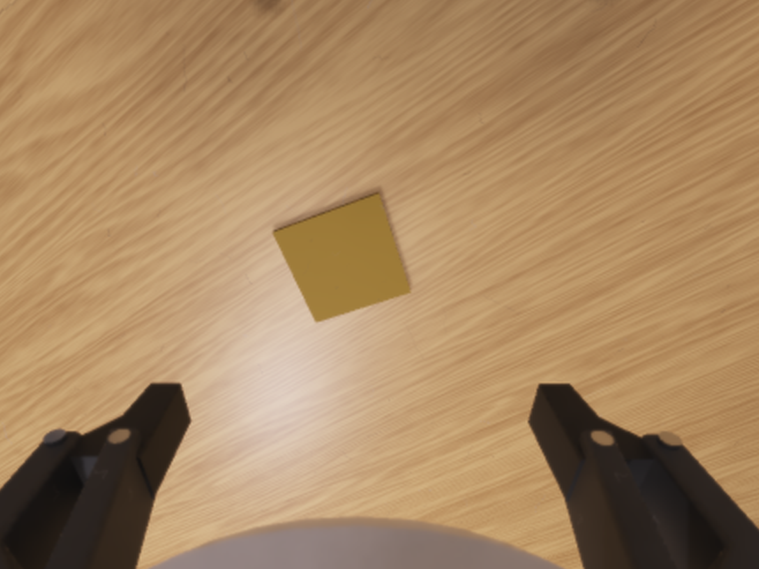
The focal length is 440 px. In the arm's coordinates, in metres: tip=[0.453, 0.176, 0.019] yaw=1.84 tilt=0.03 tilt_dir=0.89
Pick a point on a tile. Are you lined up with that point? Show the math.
Tile: at (345, 258)
Where the gripper would land: (355, 261)
Gap right in the picture ~ -0.005 m
Gap up in the picture ~ 0.001 m
Picture right, in the arm's axes = (cos(yaw), sin(yaw)) = (cos(1.84), sin(1.84)) = (-0.266, 0.964)
Picture up, in the arm's axes = (-sin(yaw), cos(yaw)) = (-0.964, -0.266)
Move = gap right * picture right + gap up * picture up = -0.005 * (-0.266, 0.964) + 0.001 * (-0.964, -0.266) = (0.000, -0.005) m
New position = tip + move = (0.453, 0.176) + (0.000, -0.005) = (0.453, 0.171) m
Length of the move = sqrt(0.000**2 + (-0.005)**2) = 0.005 m
Lined up (within 0.02 m)? 0.005 < 0.02, so yes
